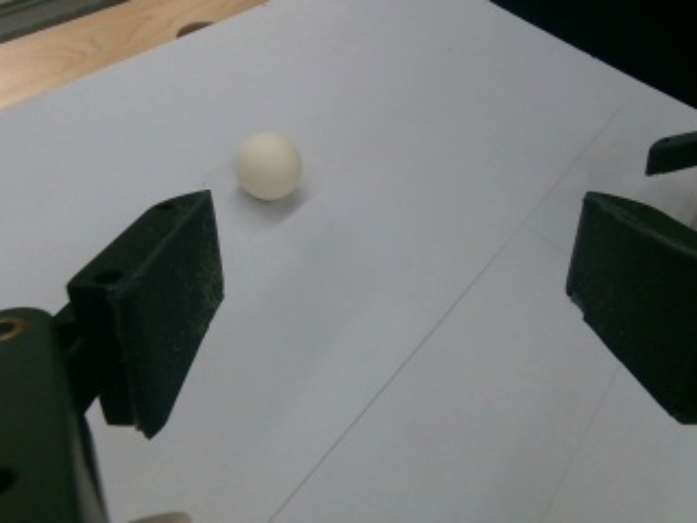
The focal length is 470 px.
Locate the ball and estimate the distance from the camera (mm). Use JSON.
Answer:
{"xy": [266, 166], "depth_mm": 269}

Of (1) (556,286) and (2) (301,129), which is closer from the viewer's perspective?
(1) (556,286)

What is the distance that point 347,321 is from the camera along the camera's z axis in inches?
10.06

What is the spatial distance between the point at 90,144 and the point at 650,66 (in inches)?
33.30

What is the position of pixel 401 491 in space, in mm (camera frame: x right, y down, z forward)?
(24, 103, 210)

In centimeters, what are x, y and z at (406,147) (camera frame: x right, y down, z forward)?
(4.2, -8.3, 34.3)

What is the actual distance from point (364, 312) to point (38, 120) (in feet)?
0.811

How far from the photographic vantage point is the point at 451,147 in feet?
1.148

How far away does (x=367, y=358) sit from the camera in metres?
0.244

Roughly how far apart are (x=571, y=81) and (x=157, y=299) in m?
0.453

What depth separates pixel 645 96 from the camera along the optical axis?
1.399 ft

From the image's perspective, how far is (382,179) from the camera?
32.0cm

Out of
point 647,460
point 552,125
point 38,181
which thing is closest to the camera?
point 647,460

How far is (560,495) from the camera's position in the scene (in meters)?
0.216

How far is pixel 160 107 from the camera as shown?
1.092 feet

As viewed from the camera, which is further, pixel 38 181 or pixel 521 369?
pixel 38 181

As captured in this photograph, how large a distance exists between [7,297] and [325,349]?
16.0 cm

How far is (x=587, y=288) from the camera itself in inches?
3.89
